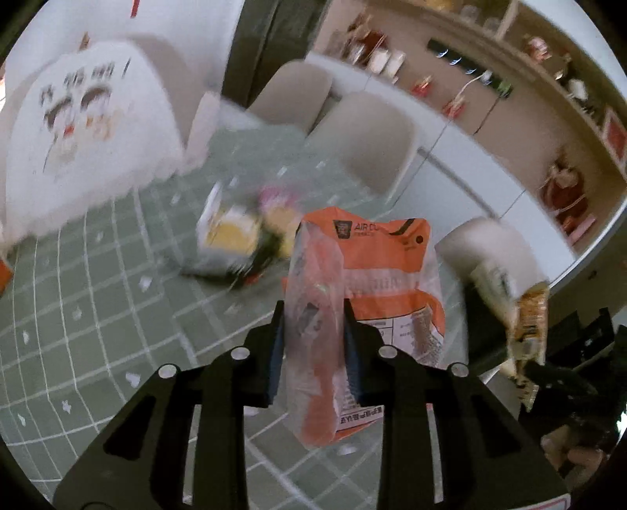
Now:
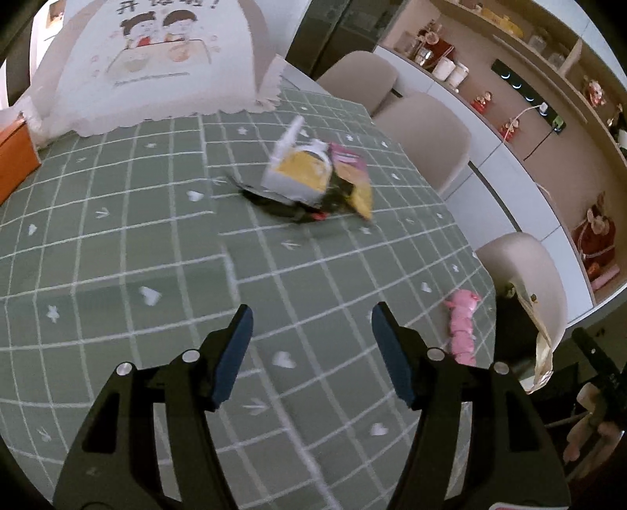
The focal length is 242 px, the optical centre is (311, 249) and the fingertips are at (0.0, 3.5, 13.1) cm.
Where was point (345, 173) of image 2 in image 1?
[275, 219]
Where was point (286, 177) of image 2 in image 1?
[216, 248]
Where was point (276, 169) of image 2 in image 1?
[205, 244]
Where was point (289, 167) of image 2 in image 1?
[217, 238]
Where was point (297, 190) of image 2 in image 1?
[229, 257]
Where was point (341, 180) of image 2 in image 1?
[271, 231]
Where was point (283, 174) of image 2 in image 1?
[213, 247]
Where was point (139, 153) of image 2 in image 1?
[91, 247]
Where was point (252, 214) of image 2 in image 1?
[197, 288]
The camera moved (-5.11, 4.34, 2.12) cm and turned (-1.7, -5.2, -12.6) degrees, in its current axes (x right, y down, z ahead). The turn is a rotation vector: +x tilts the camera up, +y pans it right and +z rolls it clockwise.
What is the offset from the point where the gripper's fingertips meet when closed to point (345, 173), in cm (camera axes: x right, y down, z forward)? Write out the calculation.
Match in image 1: (275, 219)
Lens distortion: small
Without the rotation = (275, 219) rotated by (1.7, 5.2, 12.6) degrees = (305, 207)
Parallax in x = 305 - 345 = -40 px
Pixels from centre = 305 - 311 = -6 px
Depth = (focal length * move right - pixels from centre * move ahead) / parallax = (242 * (-5.11) - (-6) * 2.12) / (-40) = (-1236.62 - (-12.72)) / (-40) = -1223.9 / (-40) = 30.6 cm
Right of the camera ~ 4.5 cm
Down from the camera ~ -10.1 cm
Offset = (right, down, depth) - fingertips = (4.5, -10.1, 30.6) - (0.0, 3.5, 13.1) = (4.5, -13.6, 17.5) cm
If I closed now, would that point be between the fingertips? no
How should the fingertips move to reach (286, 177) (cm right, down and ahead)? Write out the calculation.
Match in image 1: (216, 248)
Lens distortion: small
Without the rotation = (216, 248) rotated by (1.7, 5.2, 12.6) degrees = (243, 223)
Parallax in y = 223 - 177 = 46 px
Pixels from centre = 223 - 249 = -26 px
Depth = (focal length * move down - pixels from centre * move ahead) / parallax = (242 * 4.34 - (-26) * 2.12) / 46 = (1050.28 - (-55.12)) / 46 = 1105.4 / 46 = 24.0 cm
Right of the camera ~ -2.6 cm
Down from the camera ~ -7.5 cm
Offset = (right, down, depth) - fingertips = (-2.6, -7.5, 24.0) - (0.0, 3.5, 13.1) = (-2.6, -11.0, 10.9) cm
If I closed now, would that point be between the fingertips? no
